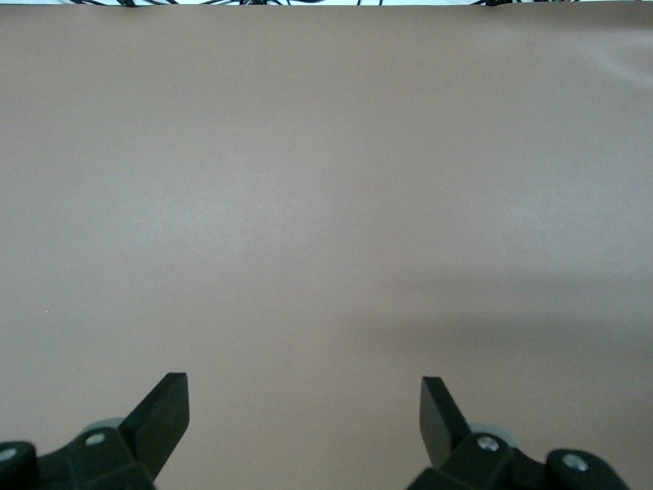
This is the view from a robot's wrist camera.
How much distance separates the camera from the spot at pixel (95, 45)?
Depth: 62.5 cm.

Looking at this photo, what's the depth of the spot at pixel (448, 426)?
Approximately 11.6 cm.

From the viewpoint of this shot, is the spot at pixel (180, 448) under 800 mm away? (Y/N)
Y

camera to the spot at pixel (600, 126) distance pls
Roughly 59.6 cm.

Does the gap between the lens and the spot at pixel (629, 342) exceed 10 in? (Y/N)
Y

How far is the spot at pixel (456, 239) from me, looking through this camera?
60.4 cm from the camera.

